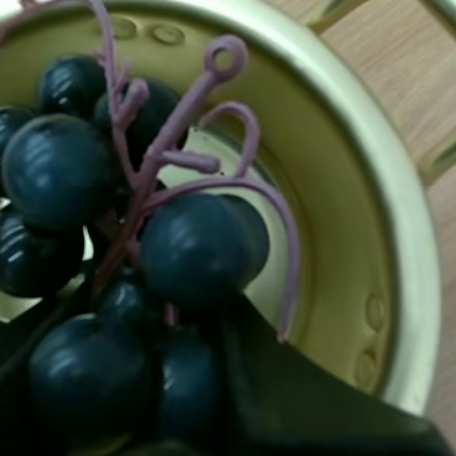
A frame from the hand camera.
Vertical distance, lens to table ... 19.0 centimeters
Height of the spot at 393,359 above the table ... 7.3 centimeters
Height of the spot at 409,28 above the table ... 0.0 centimeters
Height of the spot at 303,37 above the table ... 7.2 centimeters
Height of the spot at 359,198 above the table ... 6.2 centimeters
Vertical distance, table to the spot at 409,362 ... 7.4 centimeters
